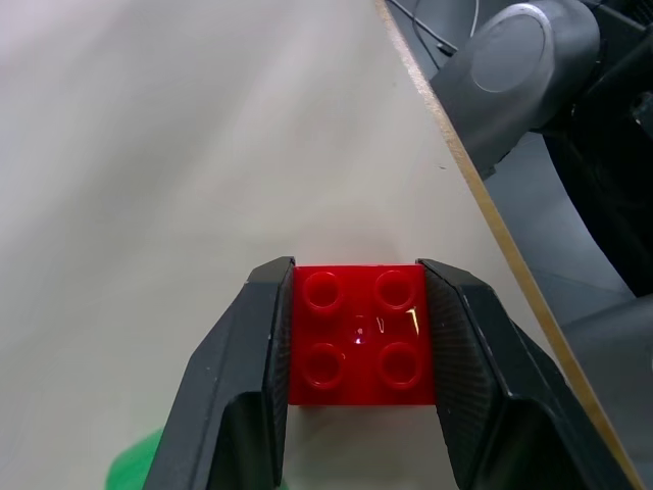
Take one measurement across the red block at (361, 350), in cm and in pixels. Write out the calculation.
Actual size ≈ 3.1 cm
Opposite edges: (361, 265), (361, 404)
Apparent size = 404 - 265 = 139 px
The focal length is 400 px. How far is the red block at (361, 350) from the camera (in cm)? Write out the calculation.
Distance from the camera = focal length * actual size / apparent size = 400 * 3.1 / 139 = 8.9 cm
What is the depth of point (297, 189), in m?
0.125
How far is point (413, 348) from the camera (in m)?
0.086
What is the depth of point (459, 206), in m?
0.114
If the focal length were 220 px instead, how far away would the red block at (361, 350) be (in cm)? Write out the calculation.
Distance from the camera = focal length * actual size / apparent size = 220 * 3.1 / 139 = 4.9 cm
